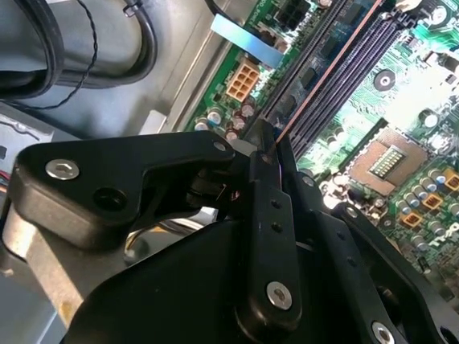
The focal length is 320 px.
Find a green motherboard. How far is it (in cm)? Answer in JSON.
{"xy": [416, 149], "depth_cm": 19.5}
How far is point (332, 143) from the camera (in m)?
0.193
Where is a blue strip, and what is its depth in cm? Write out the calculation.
Pixel: (223, 26)
Opposite edges: (213, 20), (280, 62)
Size in the image = sqrt((280 - 213)^2 + (62 - 20)^2) = 79 px
Physical size ≈ 3.6 cm
Depth = focal length * physical size / size in the image = 320 * 3.6 / 79 = 14.6 cm
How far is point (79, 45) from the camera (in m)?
0.175
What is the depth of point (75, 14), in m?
0.167
